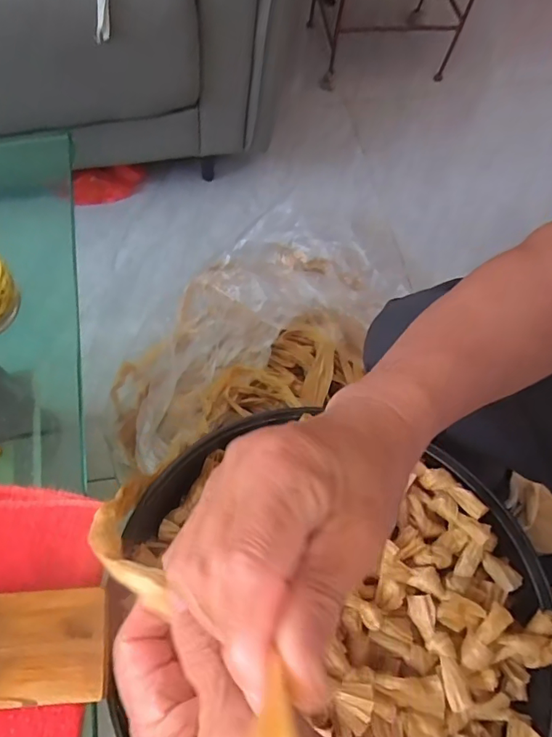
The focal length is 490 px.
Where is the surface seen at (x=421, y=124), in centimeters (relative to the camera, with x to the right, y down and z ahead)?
(31.9, -56.3, 119.3)

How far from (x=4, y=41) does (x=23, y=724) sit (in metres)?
0.771

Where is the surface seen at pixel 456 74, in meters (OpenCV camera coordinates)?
(0.432, -0.737, 1.307)

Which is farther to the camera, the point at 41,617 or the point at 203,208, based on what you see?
the point at 203,208

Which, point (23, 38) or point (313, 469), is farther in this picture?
point (23, 38)

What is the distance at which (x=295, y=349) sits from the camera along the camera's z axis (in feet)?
2.781

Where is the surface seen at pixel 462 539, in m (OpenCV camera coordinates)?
(0.139, 0.135, 0.403)

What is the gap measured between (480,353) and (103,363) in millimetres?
697

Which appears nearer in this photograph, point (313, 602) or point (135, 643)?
point (313, 602)

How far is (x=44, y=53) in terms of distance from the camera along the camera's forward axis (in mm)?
638

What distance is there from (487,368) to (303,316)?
50.5 centimetres

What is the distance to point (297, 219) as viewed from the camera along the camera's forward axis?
0.900 metres

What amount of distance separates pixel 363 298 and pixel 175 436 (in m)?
0.395

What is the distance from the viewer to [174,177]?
3.192 feet

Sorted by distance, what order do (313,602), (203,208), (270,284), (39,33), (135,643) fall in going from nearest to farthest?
(313,602) → (135,643) → (39,33) → (270,284) → (203,208)

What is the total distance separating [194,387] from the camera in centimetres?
76.0

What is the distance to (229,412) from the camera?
71.8 centimetres

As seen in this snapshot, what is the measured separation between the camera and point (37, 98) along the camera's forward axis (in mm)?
696

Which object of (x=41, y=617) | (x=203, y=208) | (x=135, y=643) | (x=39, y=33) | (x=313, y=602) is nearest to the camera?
(x=313, y=602)

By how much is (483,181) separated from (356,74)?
404mm

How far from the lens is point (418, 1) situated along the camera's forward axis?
1.452m

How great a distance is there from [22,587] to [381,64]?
1.364 metres

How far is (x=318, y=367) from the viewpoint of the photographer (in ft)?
2.619
